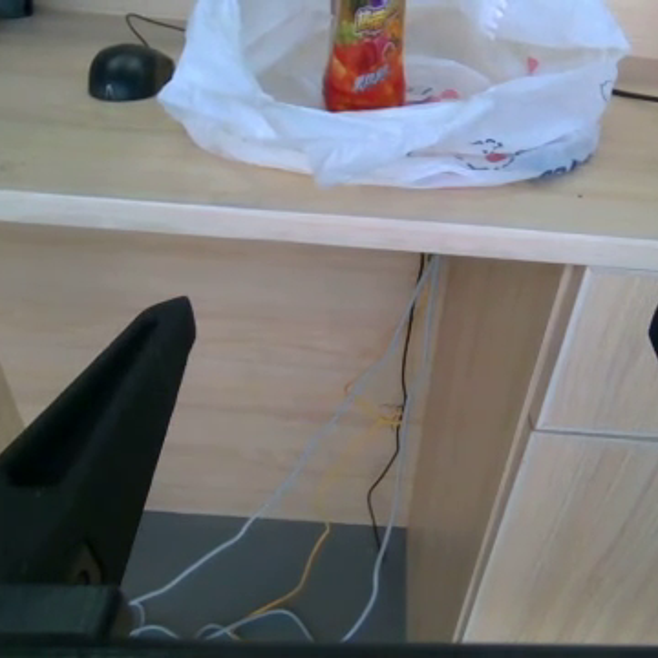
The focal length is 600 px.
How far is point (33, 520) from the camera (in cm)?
7.4
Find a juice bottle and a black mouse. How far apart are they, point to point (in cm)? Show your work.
Juice bottle: pixel (366, 66), depth ≈ 42.9 cm
Black mouse: pixel (130, 74), depth ≈ 45.5 cm
Gap across the image ≈ 18.2 cm
Depth gap = 45.5 − 42.9 = 2.6 cm
Total distance = √(gap across the image² + depth gap²) = √(18.2² + 2.6²) = 18.4 cm
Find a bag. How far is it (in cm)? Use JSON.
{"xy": [512, 61], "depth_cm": 48.9}
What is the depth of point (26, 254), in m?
0.879
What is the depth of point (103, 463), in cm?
8.7
